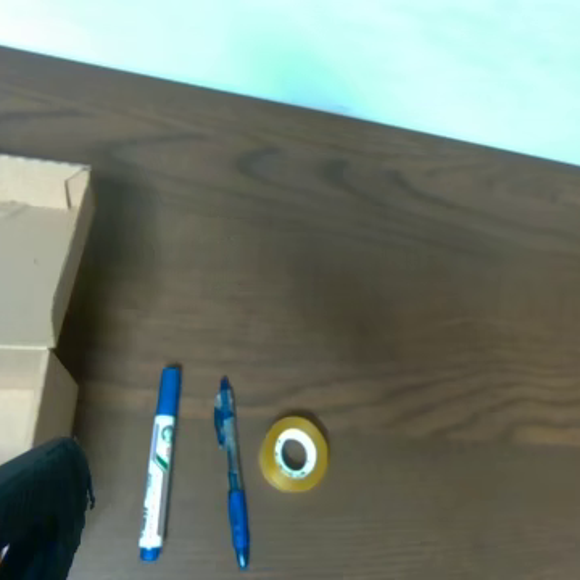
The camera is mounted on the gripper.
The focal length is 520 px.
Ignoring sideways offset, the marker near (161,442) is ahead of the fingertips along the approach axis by 24.1 cm.
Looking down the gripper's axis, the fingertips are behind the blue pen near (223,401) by 28.1 cm.
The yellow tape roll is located 33.7 cm from the end effector's fingertips.
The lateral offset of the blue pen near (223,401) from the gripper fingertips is 9.7 cm left.
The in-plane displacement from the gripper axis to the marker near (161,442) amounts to 13.7 cm left and 20.2 cm down.
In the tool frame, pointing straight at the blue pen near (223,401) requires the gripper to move down.
